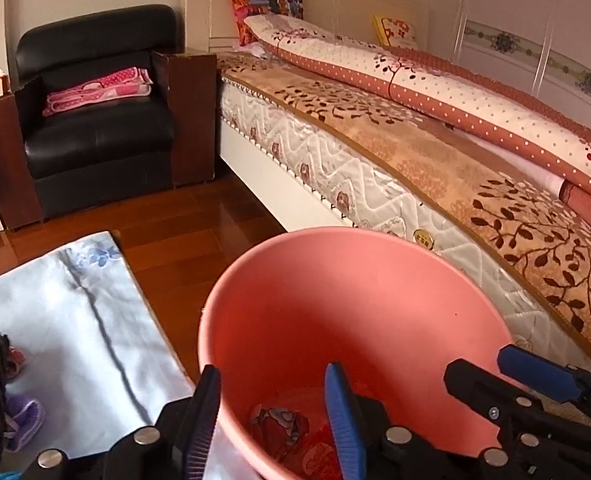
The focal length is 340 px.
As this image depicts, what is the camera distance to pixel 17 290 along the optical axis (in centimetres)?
20.9

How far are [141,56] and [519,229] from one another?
160.1 cm

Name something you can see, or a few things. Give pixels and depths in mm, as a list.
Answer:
- pale blue cloth (64, 320): 203 mm
- pink basin (407, 276): 292 mm
- purple scrap (26, 415): 133 mm

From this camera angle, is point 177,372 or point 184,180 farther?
point 184,180

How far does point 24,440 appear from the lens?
0.12 metres

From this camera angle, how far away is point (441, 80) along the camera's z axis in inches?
27.83

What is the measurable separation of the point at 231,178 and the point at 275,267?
121.9cm

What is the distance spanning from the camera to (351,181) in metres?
0.69

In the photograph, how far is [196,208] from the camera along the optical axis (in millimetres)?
1215

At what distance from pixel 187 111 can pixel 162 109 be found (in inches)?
3.69

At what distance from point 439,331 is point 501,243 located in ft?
0.73

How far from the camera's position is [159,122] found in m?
1.10

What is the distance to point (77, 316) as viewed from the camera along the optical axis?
0.674 feet

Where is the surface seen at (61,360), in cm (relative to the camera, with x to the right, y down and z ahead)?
(-16.4, 8.0, 18.2)

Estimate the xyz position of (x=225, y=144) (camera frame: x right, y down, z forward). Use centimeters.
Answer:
(-26.9, -38.3, 126.7)

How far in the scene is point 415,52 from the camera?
1.76 meters

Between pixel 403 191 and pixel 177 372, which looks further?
pixel 403 191

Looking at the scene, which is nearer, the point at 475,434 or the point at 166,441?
the point at 166,441
